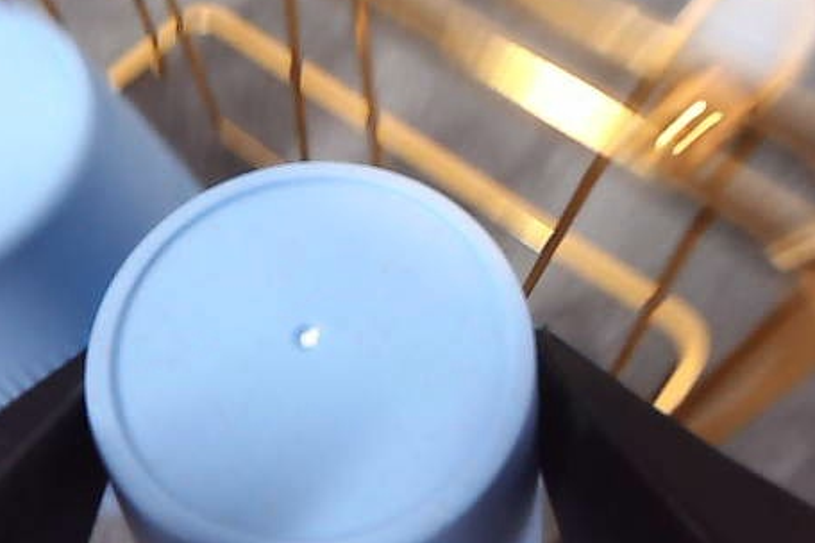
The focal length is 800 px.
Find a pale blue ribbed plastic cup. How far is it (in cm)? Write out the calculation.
Pixel: (311, 359)
Opposite edges: (86, 382), (533, 382)
Size in pixels = 533 - 86 = 447 px
Physical size ~ 5.3 cm
Distance = focal length * physical size / size in pixels = 800 * 5.3 / 447 = 9.5 cm
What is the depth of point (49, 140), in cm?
12.9
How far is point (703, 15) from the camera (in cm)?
11.4
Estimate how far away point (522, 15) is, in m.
0.311
